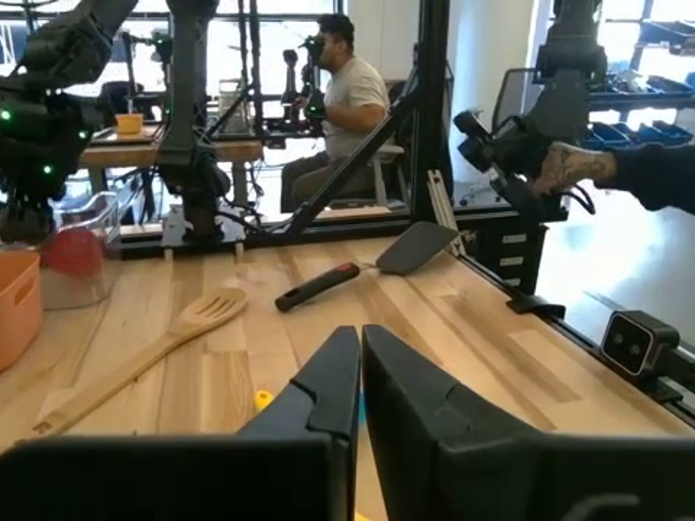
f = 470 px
I'd like the distance from the camera to the spot at pixel (660, 395). Around 39.5 cm
I'd like the distance from the camera to the spot at pixel (348, 388). Around 7.3 cm
I'd like the distance from the camera to the spot at pixel (248, 122). Around 218.6 cm
I'd like the distance from the camera to the spot at pixel (406, 278). Around 62.7 cm
